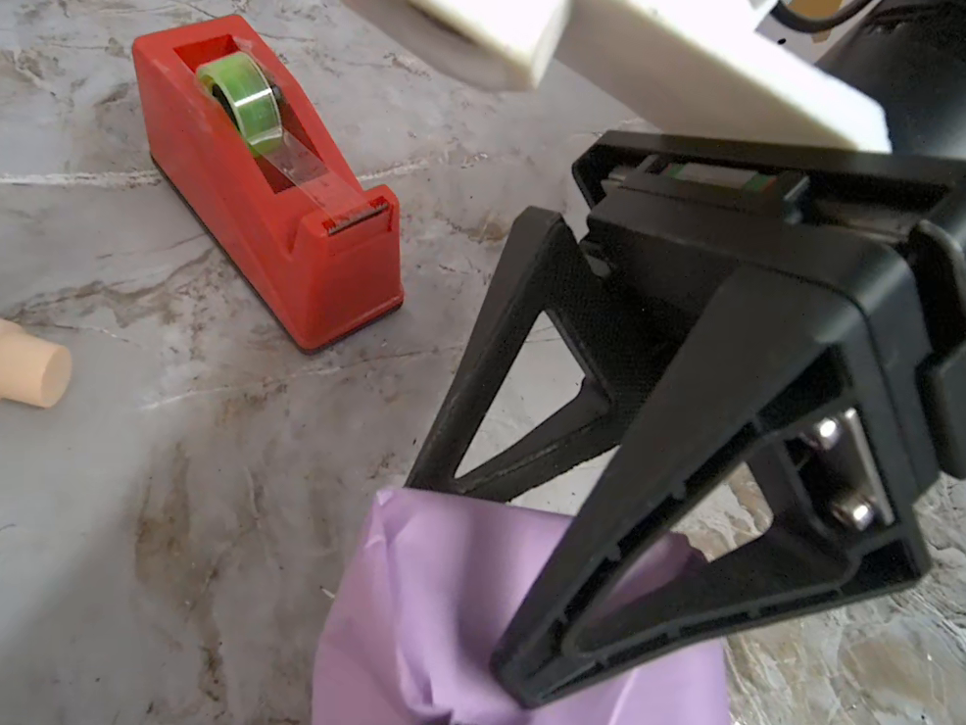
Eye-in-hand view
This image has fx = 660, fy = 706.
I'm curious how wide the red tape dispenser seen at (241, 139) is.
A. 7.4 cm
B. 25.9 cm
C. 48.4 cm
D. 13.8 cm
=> A
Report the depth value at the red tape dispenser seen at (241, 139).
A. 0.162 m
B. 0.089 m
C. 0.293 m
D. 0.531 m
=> C
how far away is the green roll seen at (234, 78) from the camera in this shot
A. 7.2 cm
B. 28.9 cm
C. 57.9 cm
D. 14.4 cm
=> B
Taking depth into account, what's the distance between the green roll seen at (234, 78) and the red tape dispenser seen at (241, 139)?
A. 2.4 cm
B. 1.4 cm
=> A
